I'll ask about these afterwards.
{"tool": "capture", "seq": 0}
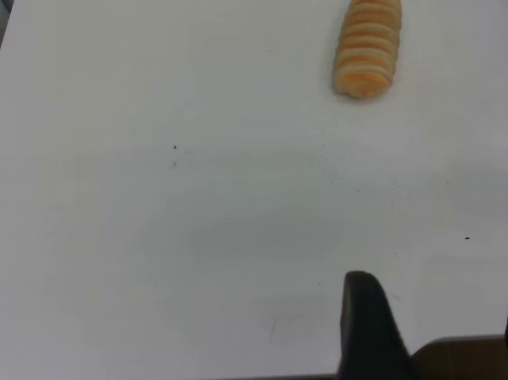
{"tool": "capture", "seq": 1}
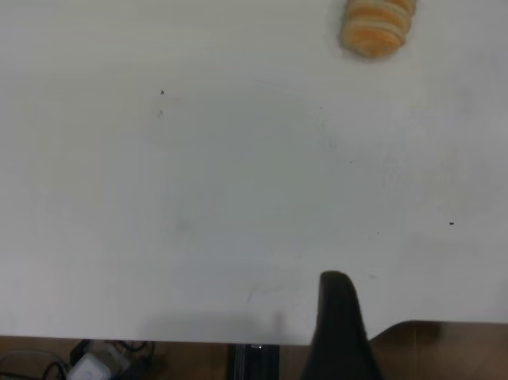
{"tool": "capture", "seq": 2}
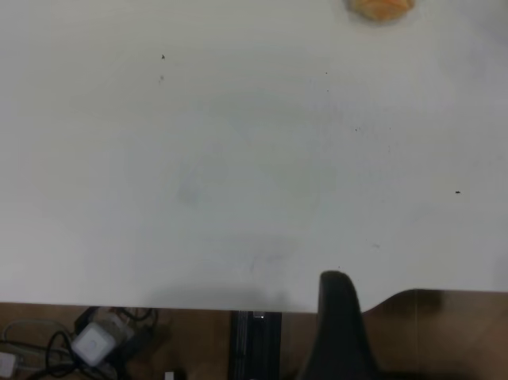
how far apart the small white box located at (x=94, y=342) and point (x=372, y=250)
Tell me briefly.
Looks like 87.0 centimetres.
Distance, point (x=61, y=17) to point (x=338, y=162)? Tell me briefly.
Best guess: 29.6 centimetres.
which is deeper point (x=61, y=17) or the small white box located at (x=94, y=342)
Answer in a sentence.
I think the small white box located at (x=94, y=342).
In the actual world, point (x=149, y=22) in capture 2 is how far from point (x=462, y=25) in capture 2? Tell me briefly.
Just about 30.1 centimetres.
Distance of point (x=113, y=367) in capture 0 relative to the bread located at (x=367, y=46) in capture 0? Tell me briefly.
roughly 39.6 centimetres
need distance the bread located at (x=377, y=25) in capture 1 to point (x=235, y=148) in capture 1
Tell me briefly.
Around 17.7 centimetres, point to point.
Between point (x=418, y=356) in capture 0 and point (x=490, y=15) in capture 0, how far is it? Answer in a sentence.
My estimate is 41.1 centimetres.
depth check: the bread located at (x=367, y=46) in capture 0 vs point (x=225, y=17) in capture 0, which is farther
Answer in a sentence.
Point (x=225, y=17) in capture 0 sits farther back.
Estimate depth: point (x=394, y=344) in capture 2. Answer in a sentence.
The camera is 122.7 centimetres from point (x=394, y=344) in capture 2.
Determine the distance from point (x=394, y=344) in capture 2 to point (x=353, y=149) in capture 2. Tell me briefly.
91.7 centimetres
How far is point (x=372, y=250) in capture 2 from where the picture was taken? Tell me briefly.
Roughly 43.3 centimetres from the viewpoint.
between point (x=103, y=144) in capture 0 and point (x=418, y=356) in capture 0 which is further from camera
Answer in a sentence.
My answer is point (x=103, y=144) in capture 0.
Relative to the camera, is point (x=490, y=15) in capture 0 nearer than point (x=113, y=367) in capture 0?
no
